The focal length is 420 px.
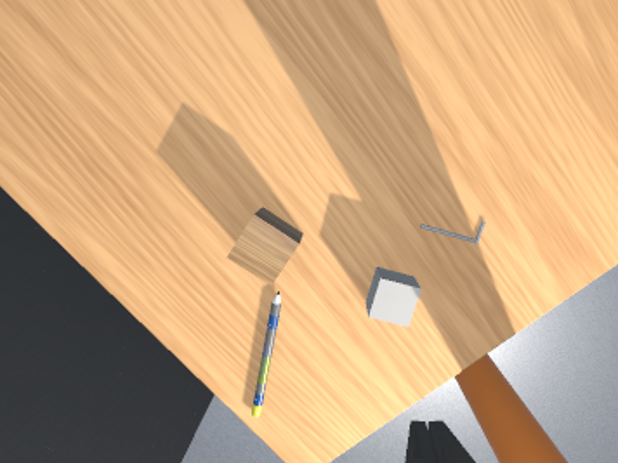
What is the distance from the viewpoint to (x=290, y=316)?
425 millimetres

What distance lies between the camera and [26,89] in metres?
0.401

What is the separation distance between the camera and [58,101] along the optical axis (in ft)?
1.315

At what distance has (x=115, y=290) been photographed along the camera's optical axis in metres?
0.432

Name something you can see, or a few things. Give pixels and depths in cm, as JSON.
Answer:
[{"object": "cube", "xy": [266, 245], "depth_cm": 36.6}, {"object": "pen", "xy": [266, 356], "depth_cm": 42.5}, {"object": "hex key", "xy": [457, 234], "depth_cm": 39.5}]

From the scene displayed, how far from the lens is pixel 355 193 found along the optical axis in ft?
1.306

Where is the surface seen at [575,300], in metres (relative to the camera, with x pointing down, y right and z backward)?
(0.228, 0.877, -1.282)

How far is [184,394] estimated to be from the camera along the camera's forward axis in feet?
3.171

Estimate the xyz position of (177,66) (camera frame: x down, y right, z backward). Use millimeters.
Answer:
(-139, -109, -388)

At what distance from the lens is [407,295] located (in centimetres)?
37.3

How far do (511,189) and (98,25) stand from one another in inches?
15.26

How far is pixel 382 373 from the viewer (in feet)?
1.415

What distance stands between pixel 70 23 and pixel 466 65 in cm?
33.5
